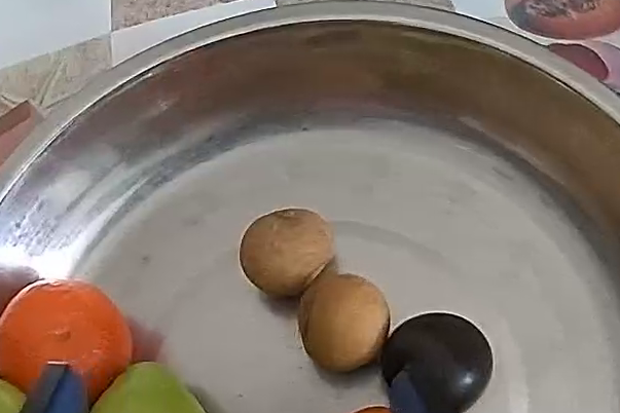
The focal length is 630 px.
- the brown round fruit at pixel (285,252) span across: 0.026 meters
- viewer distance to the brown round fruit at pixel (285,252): 0.169 meters
